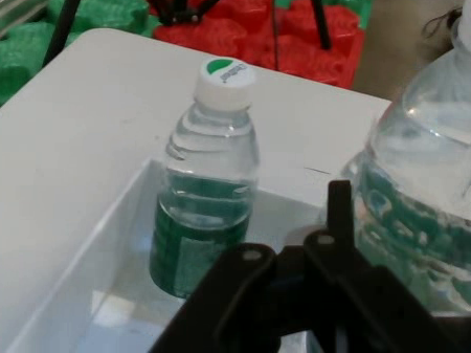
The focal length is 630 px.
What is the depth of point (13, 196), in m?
0.50
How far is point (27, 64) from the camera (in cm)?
74.3
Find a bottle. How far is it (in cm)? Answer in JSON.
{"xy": [205, 200], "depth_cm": 37.1}
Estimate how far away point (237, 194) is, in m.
0.38
